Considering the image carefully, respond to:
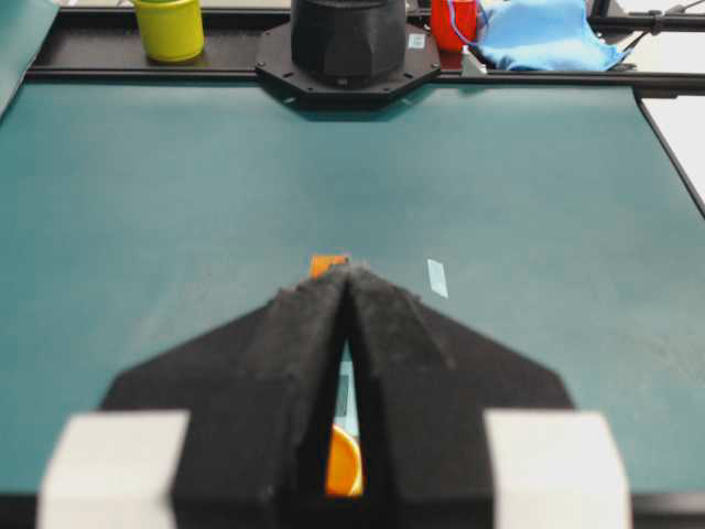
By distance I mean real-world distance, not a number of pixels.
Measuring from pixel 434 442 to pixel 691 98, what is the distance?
0.914m

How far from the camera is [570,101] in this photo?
31.50 inches

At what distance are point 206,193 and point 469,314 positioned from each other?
0.269 meters

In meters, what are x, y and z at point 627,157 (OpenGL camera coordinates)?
(0.292, 0.104, -0.710)

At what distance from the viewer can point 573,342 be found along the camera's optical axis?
512mm

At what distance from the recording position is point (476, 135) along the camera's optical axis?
29.15 inches

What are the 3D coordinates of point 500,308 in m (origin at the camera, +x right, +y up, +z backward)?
(0.123, -0.037, -0.534)

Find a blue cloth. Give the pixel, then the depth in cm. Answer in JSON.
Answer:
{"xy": [540, 33], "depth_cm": 89.6}

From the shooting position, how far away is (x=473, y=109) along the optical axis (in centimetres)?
78.2

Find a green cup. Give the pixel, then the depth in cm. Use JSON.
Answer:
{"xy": [171, 27], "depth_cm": 82.7}

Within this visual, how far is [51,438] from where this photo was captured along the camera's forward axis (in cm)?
42.9

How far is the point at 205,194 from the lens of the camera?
0.641 meters

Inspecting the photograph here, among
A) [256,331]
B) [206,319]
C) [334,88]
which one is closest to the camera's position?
[256,331]

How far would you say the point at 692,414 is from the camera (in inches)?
18.20

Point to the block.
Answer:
(325, 263)

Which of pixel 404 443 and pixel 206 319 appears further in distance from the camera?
pixel 206 319

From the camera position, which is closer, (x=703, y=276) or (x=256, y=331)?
(x=256, y=331)

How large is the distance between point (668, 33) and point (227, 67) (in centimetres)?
64.0

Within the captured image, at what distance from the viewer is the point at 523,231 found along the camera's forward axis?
61.2 centimetres

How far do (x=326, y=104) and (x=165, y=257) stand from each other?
29.1 cm
